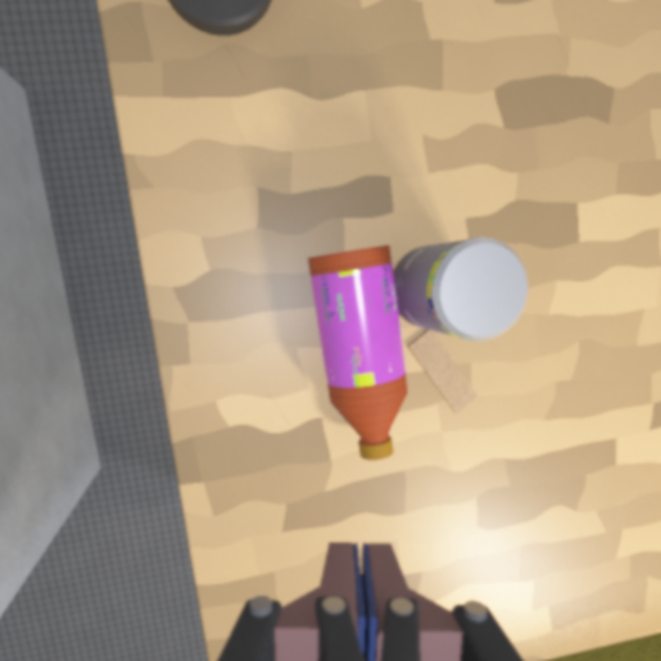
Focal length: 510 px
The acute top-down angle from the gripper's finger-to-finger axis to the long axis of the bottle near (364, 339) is 80 deg.
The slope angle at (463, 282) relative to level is 0 deg.
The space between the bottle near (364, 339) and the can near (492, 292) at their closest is 0.5 centimeters.
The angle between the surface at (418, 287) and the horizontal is 90 deg.
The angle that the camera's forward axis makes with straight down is 13 deg.
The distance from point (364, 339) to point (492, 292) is 10.0 centimeters.
